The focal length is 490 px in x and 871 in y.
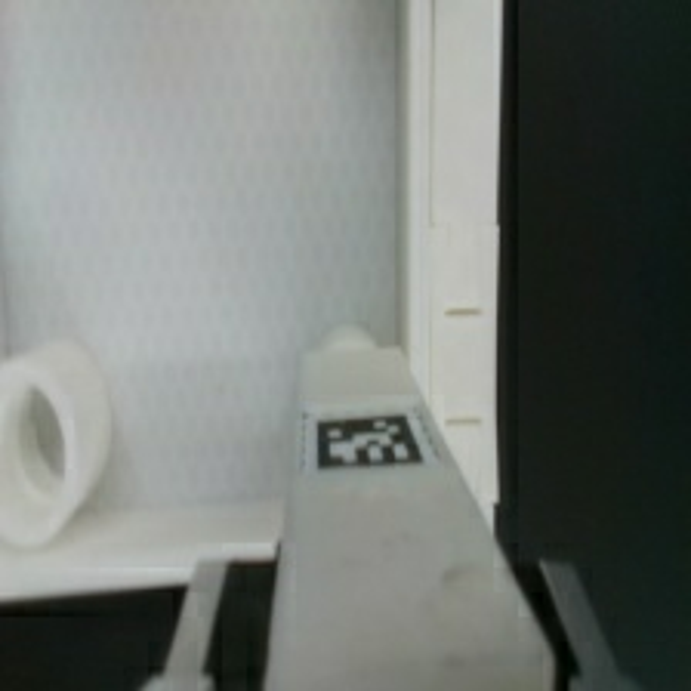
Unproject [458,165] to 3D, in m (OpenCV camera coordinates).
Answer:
(0.034, -0.031, 0.153)

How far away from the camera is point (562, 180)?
18.2 centimetres

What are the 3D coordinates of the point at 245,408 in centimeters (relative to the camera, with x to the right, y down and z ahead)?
(-3.9, 1.4, 18.1)

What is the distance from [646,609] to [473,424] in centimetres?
9.8

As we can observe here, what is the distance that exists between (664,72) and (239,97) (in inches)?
6.16

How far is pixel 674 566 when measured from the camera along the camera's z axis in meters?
0.196

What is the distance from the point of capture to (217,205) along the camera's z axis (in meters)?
0.175

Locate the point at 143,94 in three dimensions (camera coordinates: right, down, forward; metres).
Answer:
(-0.072, -0.048, 0.171)

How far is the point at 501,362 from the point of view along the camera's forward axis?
0.186 m

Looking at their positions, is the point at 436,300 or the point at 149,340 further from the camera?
the point at 149,340

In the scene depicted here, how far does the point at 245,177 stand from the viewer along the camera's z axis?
6.88 inches

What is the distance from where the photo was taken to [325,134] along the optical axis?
175 millimetres

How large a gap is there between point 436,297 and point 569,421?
0.071 meters

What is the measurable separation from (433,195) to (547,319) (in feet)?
0.204

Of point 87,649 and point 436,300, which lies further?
point 87,649

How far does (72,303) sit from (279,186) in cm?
7.8

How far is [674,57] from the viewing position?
18.1cm

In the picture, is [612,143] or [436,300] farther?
[612,143]

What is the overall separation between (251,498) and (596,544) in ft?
0.445

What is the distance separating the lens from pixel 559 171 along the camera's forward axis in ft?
0.597

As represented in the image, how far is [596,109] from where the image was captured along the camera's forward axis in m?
0.181
